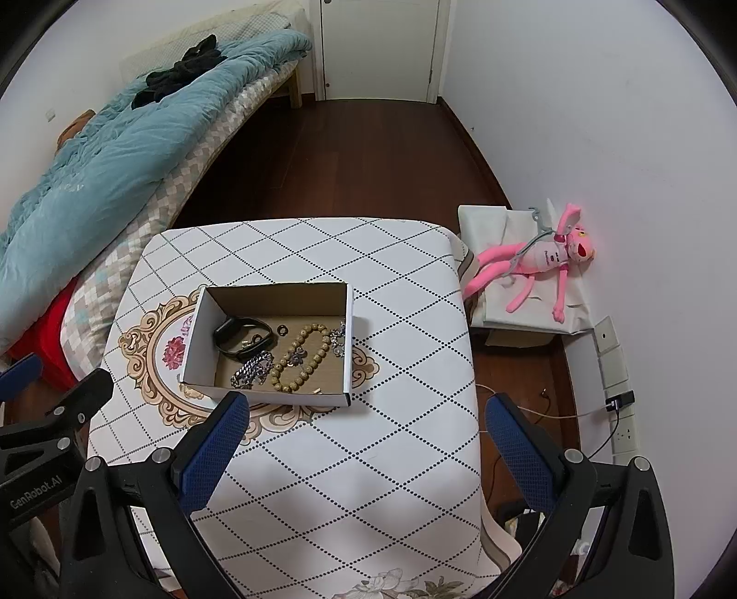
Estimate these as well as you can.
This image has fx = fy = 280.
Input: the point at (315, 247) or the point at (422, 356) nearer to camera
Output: point at (422, 356)
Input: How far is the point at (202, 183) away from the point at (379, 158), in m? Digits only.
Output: 0.930
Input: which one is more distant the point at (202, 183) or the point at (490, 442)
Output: point at (202, 183)
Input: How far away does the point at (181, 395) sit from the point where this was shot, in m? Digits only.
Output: 0.299
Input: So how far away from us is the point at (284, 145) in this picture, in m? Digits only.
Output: 1.343
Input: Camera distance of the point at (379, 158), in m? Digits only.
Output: 1.275
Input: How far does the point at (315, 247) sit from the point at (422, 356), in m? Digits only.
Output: 0.223
